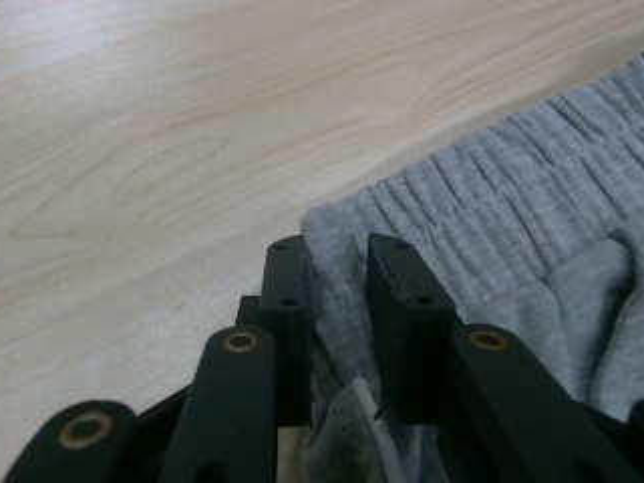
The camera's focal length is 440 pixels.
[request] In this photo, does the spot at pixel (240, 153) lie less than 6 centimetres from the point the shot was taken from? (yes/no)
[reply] no
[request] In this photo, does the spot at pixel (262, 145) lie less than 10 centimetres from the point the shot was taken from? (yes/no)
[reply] no
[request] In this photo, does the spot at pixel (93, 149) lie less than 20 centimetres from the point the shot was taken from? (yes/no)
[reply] yes
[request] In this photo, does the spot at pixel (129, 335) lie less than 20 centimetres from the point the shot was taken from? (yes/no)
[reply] yes
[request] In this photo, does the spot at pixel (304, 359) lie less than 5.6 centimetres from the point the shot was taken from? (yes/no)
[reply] no
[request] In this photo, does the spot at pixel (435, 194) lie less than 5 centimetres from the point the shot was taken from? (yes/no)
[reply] no
